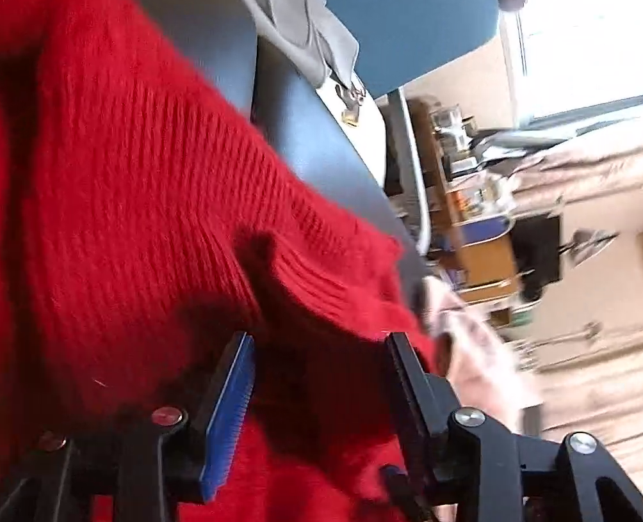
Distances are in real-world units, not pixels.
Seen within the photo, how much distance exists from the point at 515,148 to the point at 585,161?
0.364m

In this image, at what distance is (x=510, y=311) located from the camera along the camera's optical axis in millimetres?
2736

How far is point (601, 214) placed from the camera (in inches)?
86.01

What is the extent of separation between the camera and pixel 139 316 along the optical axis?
101 mm

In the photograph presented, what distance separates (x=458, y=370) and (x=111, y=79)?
1.739ft

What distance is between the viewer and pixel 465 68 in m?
1.268

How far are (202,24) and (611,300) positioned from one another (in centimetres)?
362.1

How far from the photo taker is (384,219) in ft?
1.546

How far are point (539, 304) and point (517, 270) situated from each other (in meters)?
0.708

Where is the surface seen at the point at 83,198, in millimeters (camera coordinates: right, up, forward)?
(-60, 15, 86)

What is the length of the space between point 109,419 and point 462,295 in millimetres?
2484

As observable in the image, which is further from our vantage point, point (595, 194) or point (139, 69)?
point (595, 194)

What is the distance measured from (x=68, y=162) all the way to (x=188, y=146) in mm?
46

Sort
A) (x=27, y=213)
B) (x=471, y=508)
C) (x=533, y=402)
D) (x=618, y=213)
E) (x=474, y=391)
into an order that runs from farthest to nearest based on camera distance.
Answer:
(x=533, y=402), (x=618, y=213), (x=474, y=391), (x=27, y=213), (x=471, y=508)

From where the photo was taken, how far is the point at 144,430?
71mm

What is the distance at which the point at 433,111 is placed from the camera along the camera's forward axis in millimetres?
1419

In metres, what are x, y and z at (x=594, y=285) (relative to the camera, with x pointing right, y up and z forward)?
(2.346, -0.252, 2.805)

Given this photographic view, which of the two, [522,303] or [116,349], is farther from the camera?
[522,303]

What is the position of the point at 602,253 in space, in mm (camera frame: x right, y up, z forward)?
(2470, 27, 2818)

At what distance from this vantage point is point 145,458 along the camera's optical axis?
0.207ft

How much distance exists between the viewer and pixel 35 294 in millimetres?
76

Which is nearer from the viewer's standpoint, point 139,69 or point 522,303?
point 139,69

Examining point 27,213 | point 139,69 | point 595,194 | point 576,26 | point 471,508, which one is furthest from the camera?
point 595,194
